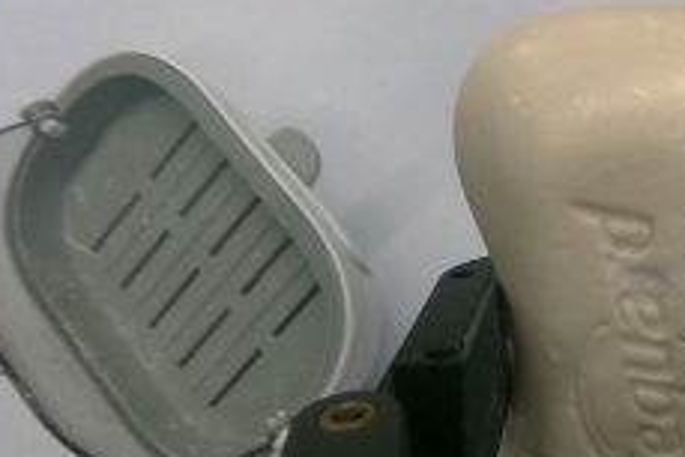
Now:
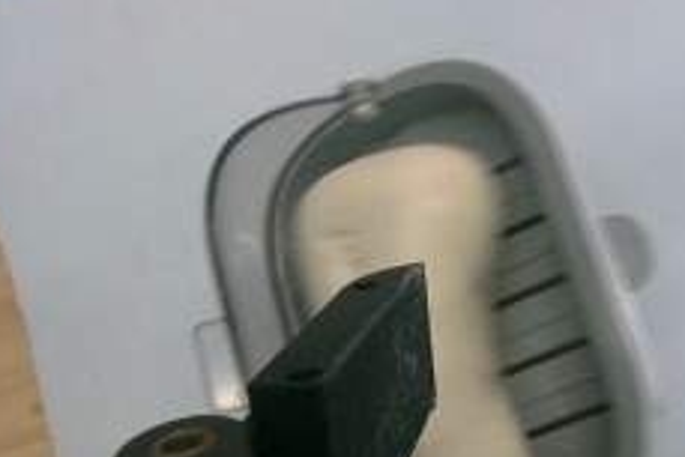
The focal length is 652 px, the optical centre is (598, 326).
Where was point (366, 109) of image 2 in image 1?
[51, 124]
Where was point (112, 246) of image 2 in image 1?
out of view
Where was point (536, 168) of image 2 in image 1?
[201, 127]
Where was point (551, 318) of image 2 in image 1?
[255, 244]
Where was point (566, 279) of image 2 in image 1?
[255, 209]
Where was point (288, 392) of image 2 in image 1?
on the gripper
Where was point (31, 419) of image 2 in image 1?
out of view
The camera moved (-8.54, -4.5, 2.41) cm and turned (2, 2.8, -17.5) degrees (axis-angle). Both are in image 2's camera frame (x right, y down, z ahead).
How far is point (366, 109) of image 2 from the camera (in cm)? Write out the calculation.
Match in image 1: (51, 124)
Lens distortion: small
Without the rotation = (51, 124) rotated by (-2, -2.8, 17.5) degrees = (90, -22)
Parallax in x = 90 − 366 = -276 px
Pixels from centre = 90 − 598 = -508 px
Depth = (focal length × move right − pixels from centre × move ahead) / parallax = (652 × (-8.54) − (-508) × 2.41) / (-276) = (-5568.08 − (-1224.28)) / (-276) = -4343.8 / (-276) = 15.7 cm
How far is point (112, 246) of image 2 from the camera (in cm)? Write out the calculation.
Match in image 1: out of view, so can't triangulate
Depth by eye ≈ 19.8 cm
